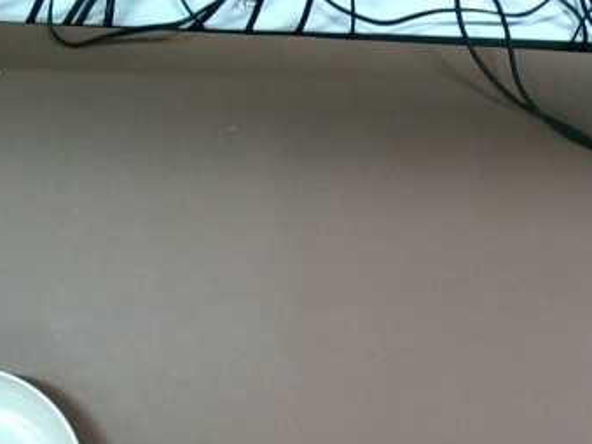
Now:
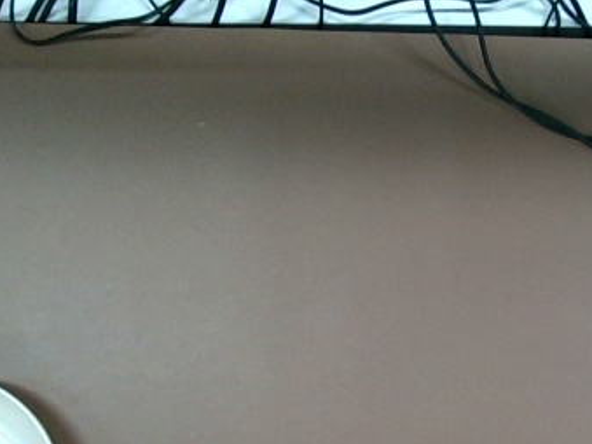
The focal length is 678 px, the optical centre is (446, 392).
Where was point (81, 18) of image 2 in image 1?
[117, 22]
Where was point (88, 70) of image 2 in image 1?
[122, 73]
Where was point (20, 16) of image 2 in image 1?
[57, 19]
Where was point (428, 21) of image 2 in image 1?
[459, 33]
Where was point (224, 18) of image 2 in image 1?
[257, 25]
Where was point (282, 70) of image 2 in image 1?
[312, 78]
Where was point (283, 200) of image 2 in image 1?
[311, 205]
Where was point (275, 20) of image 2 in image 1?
[307, 28]
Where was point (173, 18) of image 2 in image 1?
[207, 24]
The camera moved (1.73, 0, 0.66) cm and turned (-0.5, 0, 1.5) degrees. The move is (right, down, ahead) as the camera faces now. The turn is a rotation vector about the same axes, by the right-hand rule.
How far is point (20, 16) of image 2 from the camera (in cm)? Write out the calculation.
Match in image 1: (57, 19)
Lens distortion: too large to triangulate
Depth ≈ 56.6 cm
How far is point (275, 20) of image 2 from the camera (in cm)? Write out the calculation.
Match in image 1: (307, 28)
Lens distortion: small
Corrected for the turn = (307, 28) rotated by (0.5, 0, -1.5) degrees = (297, 24)
Parallax in x = 297 - 275 = 22 px
Pixels from centre = 297 - 446 = -149 px
Depth = (focal length · move right - pixels from centre · move ahead) / parallax = (678 · 1.73 - (-149) · 0.66) / 22 = (1172.94 - (-98.34)) / 22 = 1271.28 / 22 = 57.8 cm
